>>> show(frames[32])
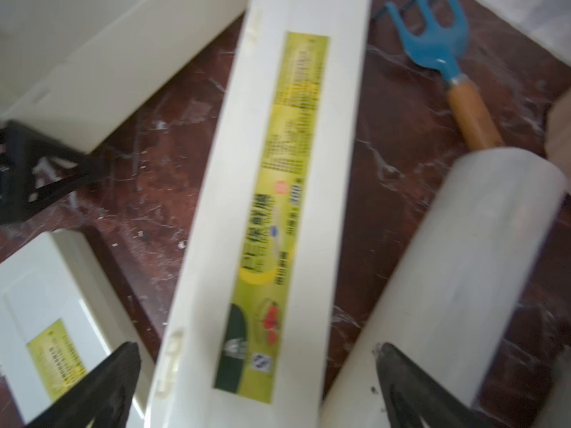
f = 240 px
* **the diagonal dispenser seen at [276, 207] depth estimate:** 14 cm
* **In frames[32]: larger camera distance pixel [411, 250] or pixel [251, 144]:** pixel [411, 250]
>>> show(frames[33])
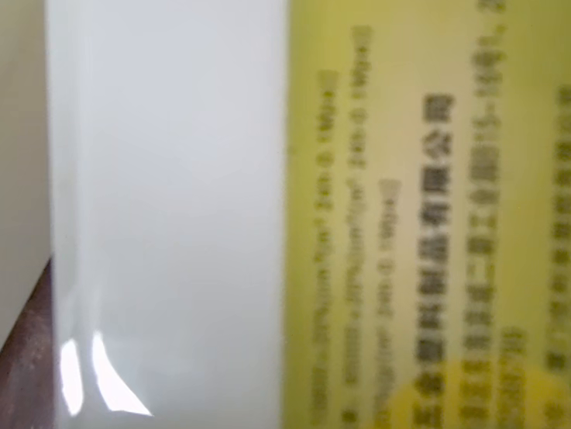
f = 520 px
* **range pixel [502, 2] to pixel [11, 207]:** 11 cm
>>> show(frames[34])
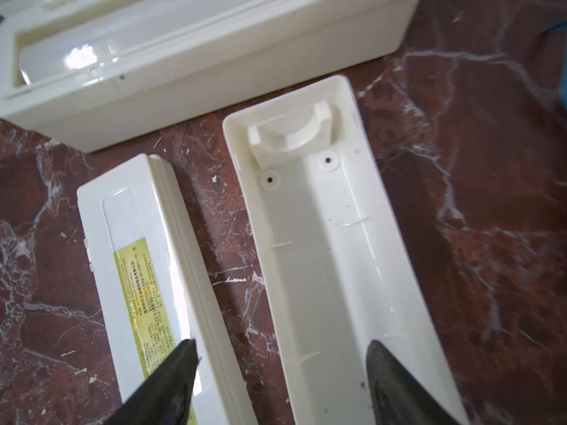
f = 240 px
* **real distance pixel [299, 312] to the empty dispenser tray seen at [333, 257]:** 5 cm
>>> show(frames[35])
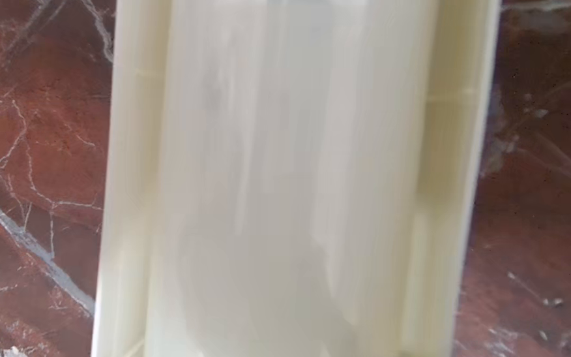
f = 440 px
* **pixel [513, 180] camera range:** 16 cm
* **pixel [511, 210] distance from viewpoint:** 16 cm
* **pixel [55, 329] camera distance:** 20 cm
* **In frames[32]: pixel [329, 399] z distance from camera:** 18 cm
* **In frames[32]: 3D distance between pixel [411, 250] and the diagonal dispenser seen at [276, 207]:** 13 cm
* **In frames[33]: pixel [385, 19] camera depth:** 5 cm
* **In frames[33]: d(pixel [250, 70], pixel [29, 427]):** 15 cm
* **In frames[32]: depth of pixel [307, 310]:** 13 cm
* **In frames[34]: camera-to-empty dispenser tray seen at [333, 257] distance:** 20 cm
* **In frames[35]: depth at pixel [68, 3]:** 18 cm
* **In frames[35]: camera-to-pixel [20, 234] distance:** 20 cm
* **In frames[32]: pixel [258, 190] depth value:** 14 cm
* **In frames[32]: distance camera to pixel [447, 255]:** 19 cm
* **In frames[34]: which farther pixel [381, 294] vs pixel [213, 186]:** pixel [213, 186]
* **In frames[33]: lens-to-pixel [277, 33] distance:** 5 cm
